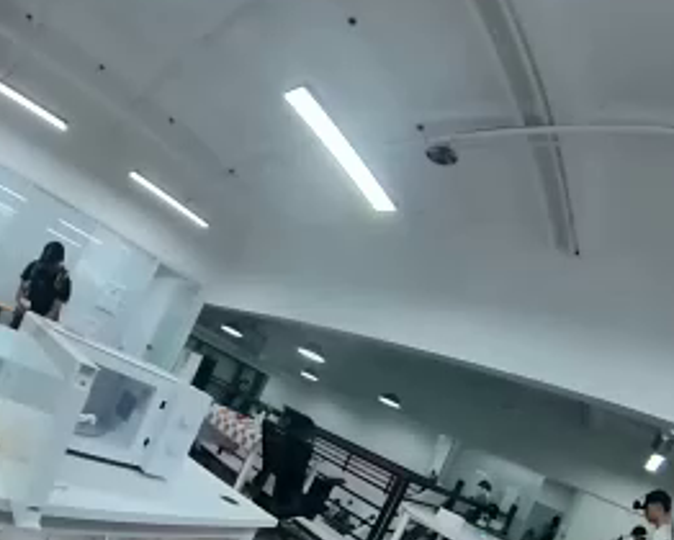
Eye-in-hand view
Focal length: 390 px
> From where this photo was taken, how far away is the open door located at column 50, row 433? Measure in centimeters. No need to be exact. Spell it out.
Thirty-seven centimetres.
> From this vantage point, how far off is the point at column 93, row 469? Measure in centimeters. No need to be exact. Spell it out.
Sixty-six centimetres.
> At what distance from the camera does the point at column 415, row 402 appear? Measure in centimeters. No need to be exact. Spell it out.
Five hundred eighteen centimetres.
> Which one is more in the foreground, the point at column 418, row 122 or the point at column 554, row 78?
The point at column 554, row 78.
